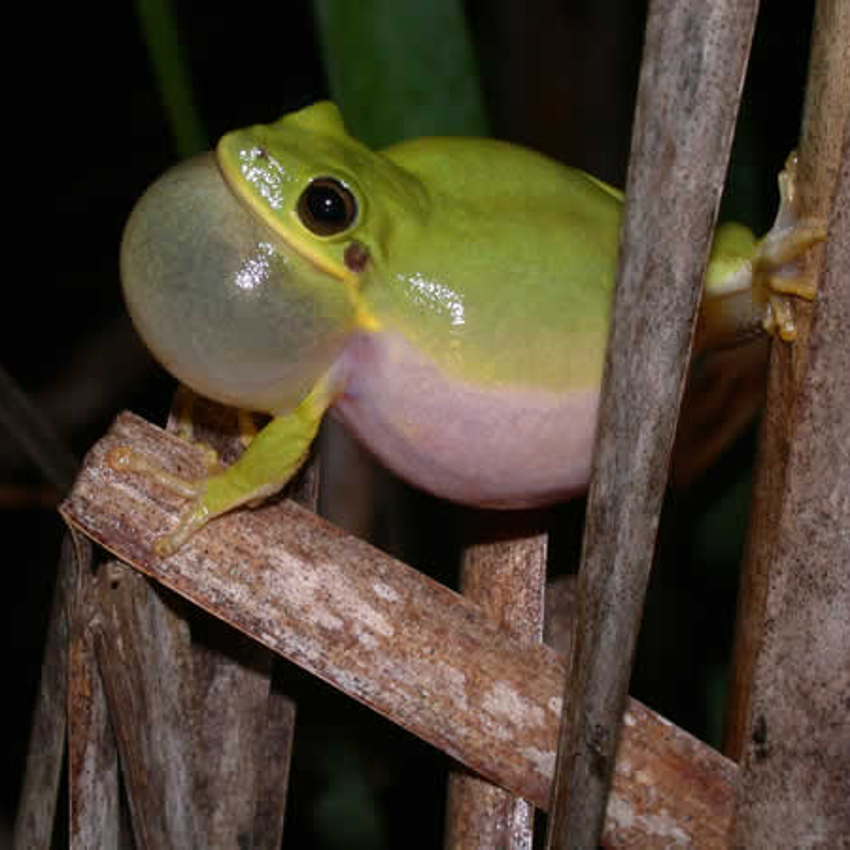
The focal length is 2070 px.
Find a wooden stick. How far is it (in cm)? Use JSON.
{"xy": [395, 641], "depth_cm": 15.8}
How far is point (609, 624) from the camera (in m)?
0.143
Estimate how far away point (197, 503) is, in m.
0.157
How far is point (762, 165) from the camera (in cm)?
20.7
